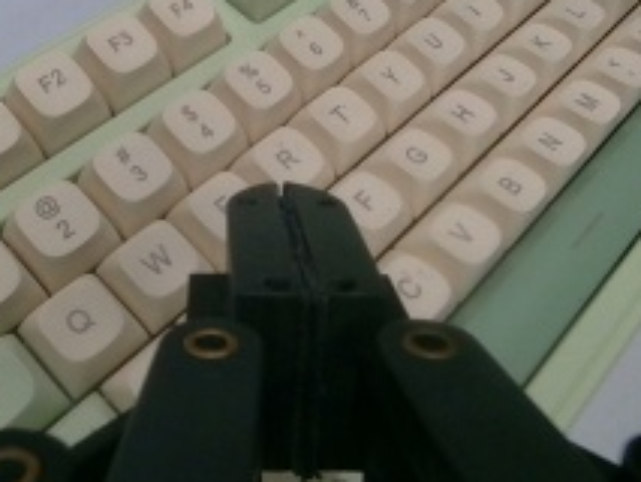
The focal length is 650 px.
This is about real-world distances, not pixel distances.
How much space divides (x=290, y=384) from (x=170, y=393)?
1.8 centimetres

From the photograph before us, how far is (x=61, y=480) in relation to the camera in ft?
0.182

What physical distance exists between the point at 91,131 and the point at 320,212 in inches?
2.98

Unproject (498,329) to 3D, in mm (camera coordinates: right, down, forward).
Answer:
(34, 17, 138)

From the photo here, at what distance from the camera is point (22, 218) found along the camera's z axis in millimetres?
119

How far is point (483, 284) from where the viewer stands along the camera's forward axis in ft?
0.477

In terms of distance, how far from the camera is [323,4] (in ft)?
0.574

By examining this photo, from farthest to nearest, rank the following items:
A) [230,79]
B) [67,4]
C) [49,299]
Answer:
[67,4] → [230,79] → [49,299]

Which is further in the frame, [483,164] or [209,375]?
[483,164]

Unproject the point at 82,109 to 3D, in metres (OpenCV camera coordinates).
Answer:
(-0.052, -0.029, 0.135)

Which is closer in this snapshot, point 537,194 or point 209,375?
point 209,375

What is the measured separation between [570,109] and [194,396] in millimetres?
139

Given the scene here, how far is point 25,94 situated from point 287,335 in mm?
90

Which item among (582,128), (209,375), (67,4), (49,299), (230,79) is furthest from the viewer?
(67,4)

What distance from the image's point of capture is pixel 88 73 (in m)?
0.141

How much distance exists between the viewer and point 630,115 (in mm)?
184

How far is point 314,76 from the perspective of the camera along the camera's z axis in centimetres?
15.7

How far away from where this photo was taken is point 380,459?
0.075 m

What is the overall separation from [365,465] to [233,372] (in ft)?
0.077

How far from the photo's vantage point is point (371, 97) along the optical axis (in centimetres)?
16.1

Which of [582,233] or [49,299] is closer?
[49,299]

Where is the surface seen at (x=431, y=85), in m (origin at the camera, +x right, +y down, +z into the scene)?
(0.027, -0.040, 0.171)

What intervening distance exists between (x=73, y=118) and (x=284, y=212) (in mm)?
70
